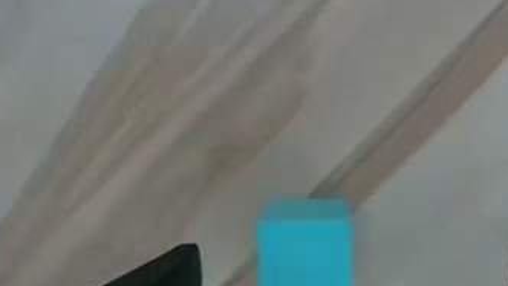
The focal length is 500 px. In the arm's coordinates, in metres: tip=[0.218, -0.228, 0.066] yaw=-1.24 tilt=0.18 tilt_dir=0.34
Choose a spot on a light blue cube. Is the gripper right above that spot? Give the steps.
Light blue cube: pixel (306, 256)
Going straight down, the gripper lands at: (344, 218)
Gap right in the picture ≈ -0.011 m
Gap up in the picture ≈ -0.012 m
Picture right, in the arm's axes = (cos(yaw), sin(yaw)) = (cos(-1.24), sin(-1.24)) = (0.325, -0.946)
Picture up, in the arm's axes = (-sin(yaw), cos(yaw)) = (0.946, 0.325)
Move = gap right × picture right + gap up × picture up = -0.011 × (0.325, -0.946) + (-0.012) × (0.946, 0.325) = (-0.015, 0.007) m
New position = tip + move = (0.218, -0.228) + (-0.015, 0.007) = (0.203, -0.221) m
Length of the move = √((-0.015)² + 0.007²) = 0.017 m
Lined up (within 0.02 m)? 0.017 < 0.02, so yes
